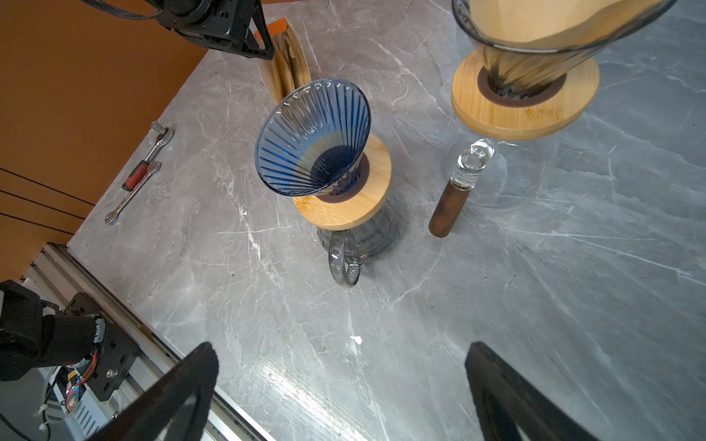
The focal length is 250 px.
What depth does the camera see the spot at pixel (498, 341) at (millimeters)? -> ~236 mm
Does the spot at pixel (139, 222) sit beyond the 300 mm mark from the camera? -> yes
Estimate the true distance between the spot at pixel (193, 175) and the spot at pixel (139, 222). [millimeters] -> ~134 mm
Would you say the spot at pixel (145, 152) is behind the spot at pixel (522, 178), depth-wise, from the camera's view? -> yes
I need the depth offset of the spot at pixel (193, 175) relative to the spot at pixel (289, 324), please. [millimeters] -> ~170 mm
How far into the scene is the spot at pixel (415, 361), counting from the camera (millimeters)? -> ~251 mm
